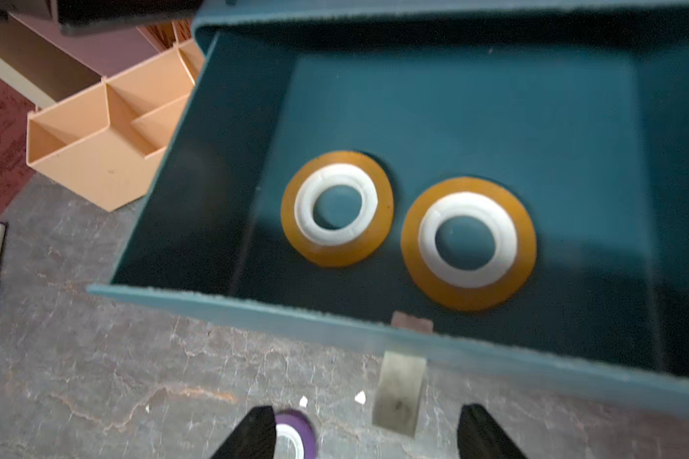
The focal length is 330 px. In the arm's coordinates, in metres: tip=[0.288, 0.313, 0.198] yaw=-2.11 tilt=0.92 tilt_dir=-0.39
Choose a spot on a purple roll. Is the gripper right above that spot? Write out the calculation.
Purple roll: at (292, 451)
Spot straight below the gripper: (363, 426)
Offset right in the image ≈ -0.092 m
Offset up in the image ≈ -0.027 m
Image right, in the arm's axes = (cos(yaw), sin(yaw)) = (cos(-2.11), sin(-2.11)) = (-0.513, -0.858)
Image up, in the arm's axes = (-sin(yaw), cos(yaw)) = (0.858, -0.513)
Move = offset right * image right + offset up * image up = -0.092 * (-0.513, -0.858) + (-0.027) * (0.858, -0.513) = (0.024, 0.093) m
Target = tip + move = (0.288, 0.313) + (0.024, 0.093) = (0.312, 0.406) m
Distance to move = sqrt(0.024^2 + 0.093^2) = 0.096 m
Lined up (within 0.02 m)? 0.096 >= 0.02, so no
